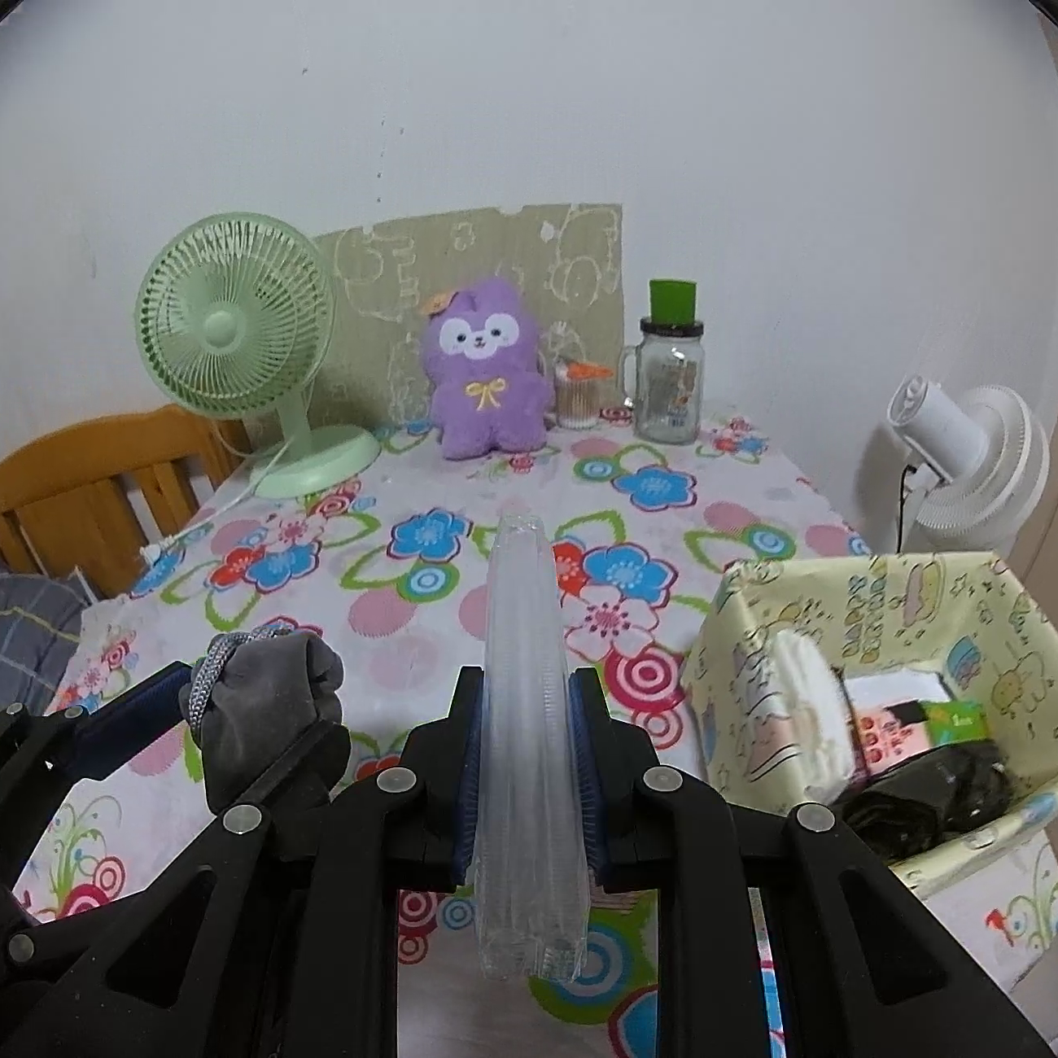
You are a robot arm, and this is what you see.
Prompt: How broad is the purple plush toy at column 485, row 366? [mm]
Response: About 127 mm, judging by the image.

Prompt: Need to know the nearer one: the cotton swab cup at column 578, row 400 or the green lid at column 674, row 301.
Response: Going with the green lid.

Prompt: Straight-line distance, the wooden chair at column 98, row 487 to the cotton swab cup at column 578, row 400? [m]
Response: My estimate is 0.83 m.

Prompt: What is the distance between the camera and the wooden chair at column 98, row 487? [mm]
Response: Around 645 mm.

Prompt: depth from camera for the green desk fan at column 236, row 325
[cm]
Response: Depth: 37 cm.

